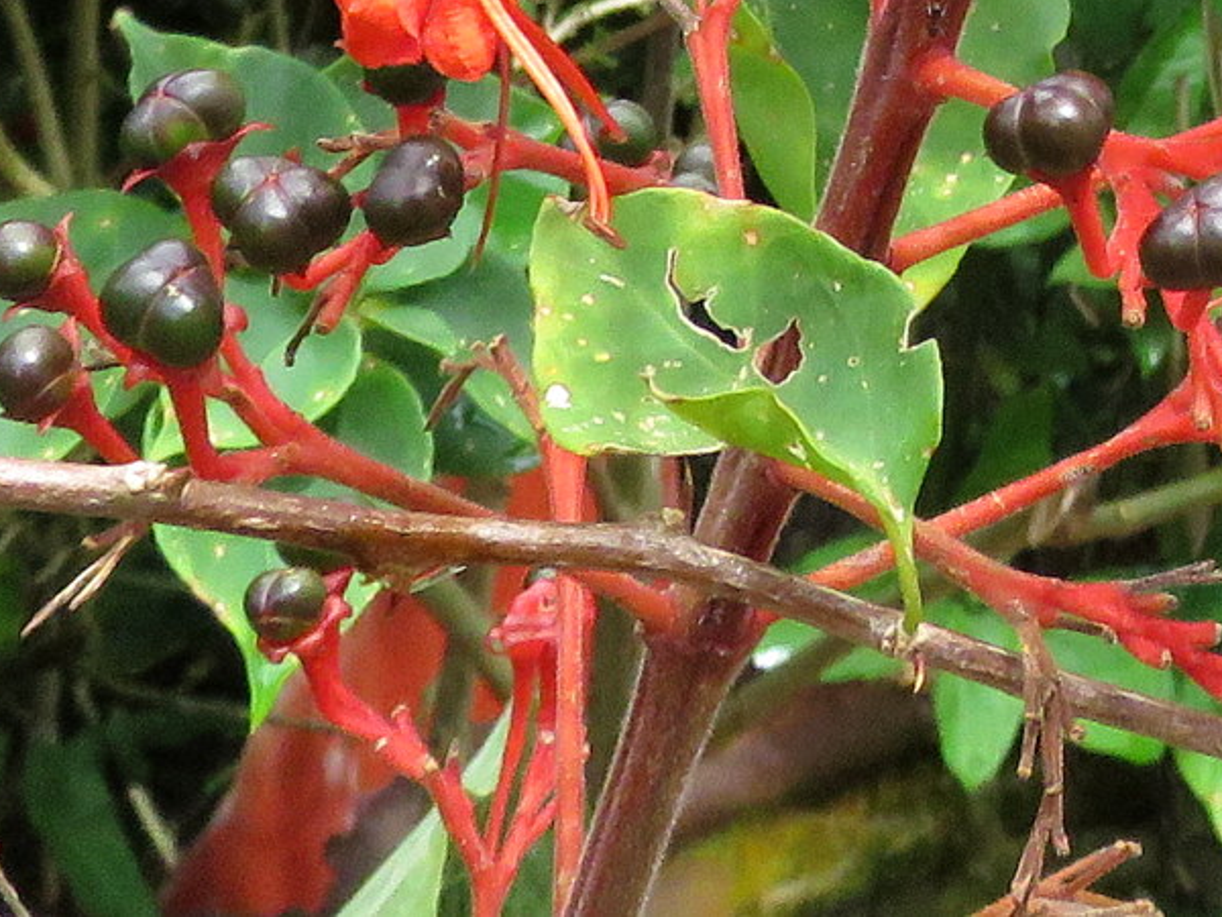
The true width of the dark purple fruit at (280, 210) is 0.4 inches.
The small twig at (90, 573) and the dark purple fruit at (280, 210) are 1.3 inches apart.
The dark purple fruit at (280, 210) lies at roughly 7.7 inches from the camera.
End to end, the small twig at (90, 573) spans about 0.5 inches.
